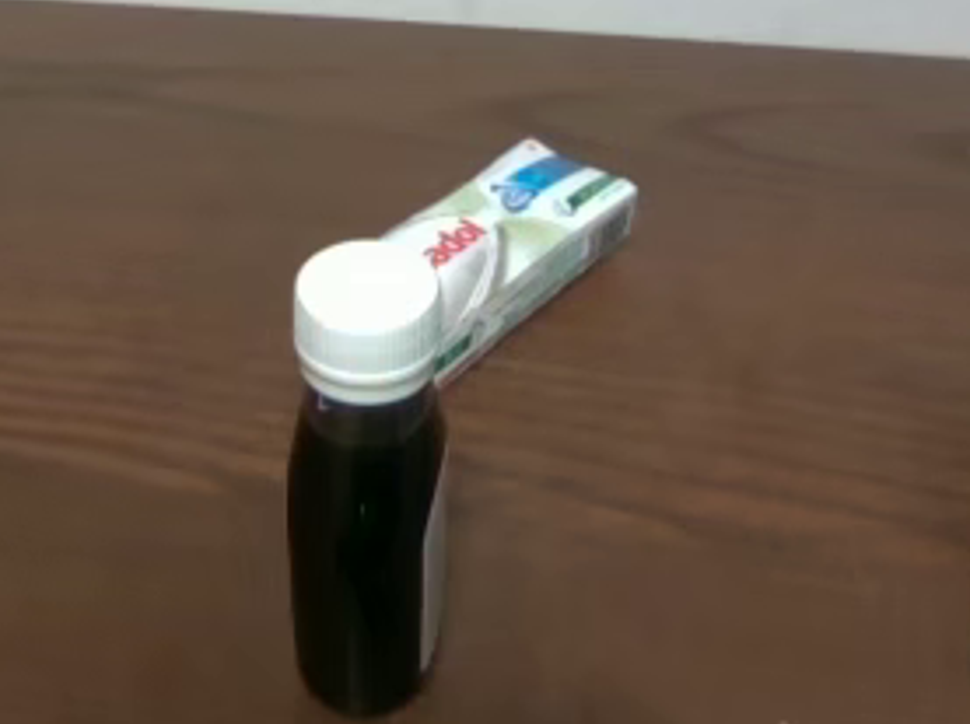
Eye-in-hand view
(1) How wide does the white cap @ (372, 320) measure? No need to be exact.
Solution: 0.03 meters
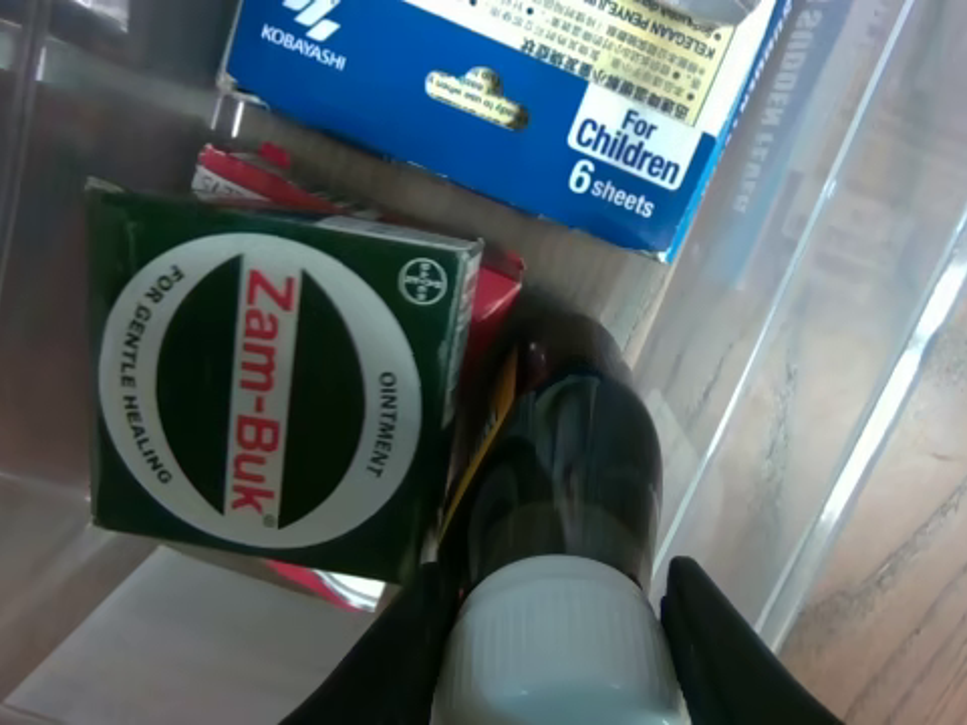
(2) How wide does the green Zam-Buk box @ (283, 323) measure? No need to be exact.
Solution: 0.06 meters
